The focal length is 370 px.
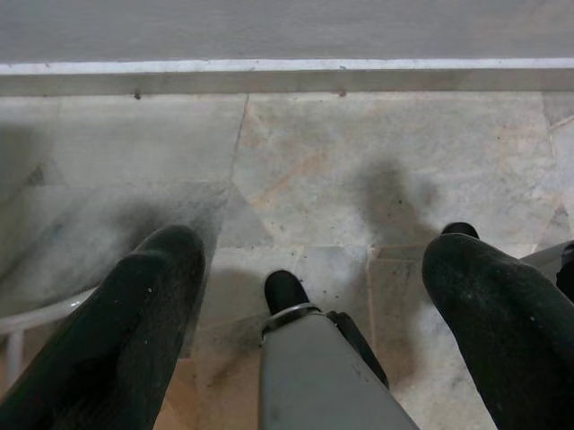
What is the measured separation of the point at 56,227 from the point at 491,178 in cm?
80.5

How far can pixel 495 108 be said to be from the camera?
673 mm

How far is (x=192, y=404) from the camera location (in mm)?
629

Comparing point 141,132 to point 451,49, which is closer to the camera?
point 451,49

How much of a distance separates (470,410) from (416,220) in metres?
0.34

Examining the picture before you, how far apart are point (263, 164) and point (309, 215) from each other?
0.415ft

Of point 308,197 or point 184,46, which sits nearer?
point 184,46

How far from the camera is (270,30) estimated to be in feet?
1.68

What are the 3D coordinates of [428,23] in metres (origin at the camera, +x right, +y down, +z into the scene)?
(0.193, -0.266, 0.502)

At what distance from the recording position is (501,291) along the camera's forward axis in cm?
7.2

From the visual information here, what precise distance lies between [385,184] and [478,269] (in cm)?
59.7

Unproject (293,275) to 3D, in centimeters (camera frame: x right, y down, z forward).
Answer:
(0.6, 11.1, 64.6)

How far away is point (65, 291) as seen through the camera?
25.43 inches

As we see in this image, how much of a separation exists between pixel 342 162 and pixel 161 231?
0.59 m

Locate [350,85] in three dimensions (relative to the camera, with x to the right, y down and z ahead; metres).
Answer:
(0.108, -0.232, 0.654)

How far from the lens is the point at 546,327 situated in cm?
6.2

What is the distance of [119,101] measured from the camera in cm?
67.1

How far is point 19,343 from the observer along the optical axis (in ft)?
1.94

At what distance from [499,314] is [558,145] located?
0.77 m

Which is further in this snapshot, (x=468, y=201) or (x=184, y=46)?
(x=468, y=201)

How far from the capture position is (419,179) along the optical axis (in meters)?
0.66
